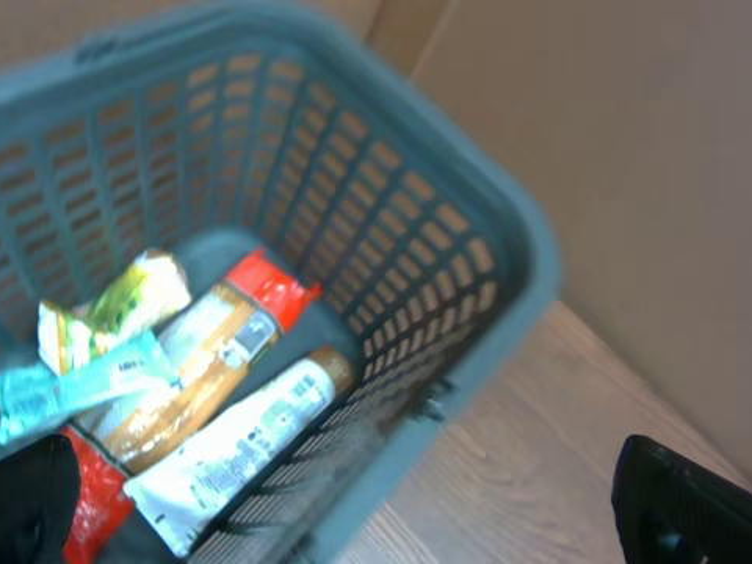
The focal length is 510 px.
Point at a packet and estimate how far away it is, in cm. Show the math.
Location: (190, 484)
Edges: (151, 523), (346, 364)
Size in pixels = √((346 − 151)² + (523 − 364)²) = 252 px
True size ≈ 20.6 cm
Depth = focal length × true size / size in pixels = 510 × 20.6 / 252 = 41.7 cm
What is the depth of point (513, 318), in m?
0.285
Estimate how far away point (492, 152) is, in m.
0.678
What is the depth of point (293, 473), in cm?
37.0
